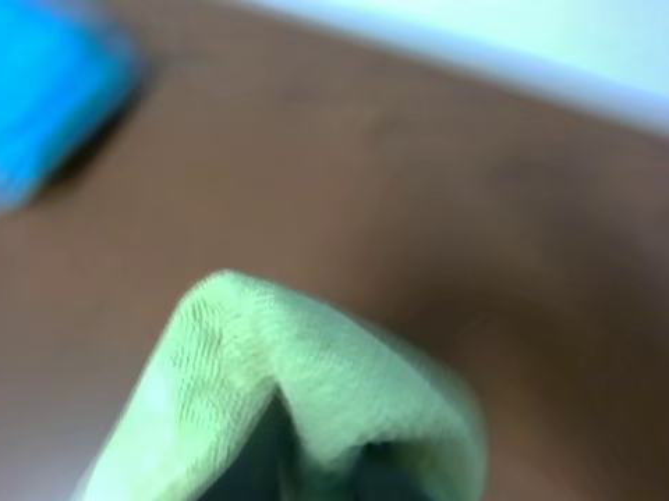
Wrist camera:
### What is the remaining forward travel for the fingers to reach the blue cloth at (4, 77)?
about 27.1 centimetres

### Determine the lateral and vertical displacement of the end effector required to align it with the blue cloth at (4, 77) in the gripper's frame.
left 22.5 centimetres, then up 5.0 centimetres

